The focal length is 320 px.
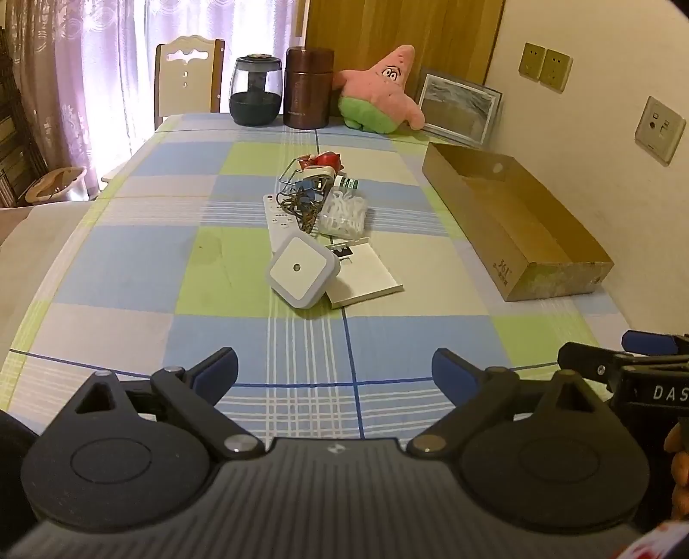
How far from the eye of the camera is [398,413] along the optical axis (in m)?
0.254

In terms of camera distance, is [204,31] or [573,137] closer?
[573,137]

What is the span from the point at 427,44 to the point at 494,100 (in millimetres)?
223

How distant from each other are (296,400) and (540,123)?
721 millimetres

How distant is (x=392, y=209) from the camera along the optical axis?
481 millimetres

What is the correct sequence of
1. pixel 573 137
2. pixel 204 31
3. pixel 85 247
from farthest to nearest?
pixel 204 31 → pixel 573 137 → pixel 85 247

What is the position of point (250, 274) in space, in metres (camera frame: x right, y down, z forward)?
(-0.094, 0.002, 0.349)

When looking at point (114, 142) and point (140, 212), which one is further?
point (114, 142)

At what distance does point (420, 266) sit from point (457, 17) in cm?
71.0

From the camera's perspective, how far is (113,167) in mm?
1496

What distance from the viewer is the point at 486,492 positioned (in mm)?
42

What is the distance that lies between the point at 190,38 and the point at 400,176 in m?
1.169

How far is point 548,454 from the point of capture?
0.048 meters

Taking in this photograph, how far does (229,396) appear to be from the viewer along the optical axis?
24.6 centimetres

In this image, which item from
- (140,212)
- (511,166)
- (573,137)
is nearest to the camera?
(140,212)

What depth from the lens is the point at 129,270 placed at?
32.6 centimetres

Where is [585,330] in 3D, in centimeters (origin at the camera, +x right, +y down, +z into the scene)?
(34.5, 7.9, 34.1)

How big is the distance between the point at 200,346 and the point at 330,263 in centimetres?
14.6

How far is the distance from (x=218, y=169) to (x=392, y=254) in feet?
1.095

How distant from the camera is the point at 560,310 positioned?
1.190 feet

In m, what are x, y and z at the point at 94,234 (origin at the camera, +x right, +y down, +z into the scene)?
(-0.341, -0.054, 0.359)

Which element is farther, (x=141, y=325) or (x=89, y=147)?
(x=89, y=147)

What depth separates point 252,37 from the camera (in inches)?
47.59
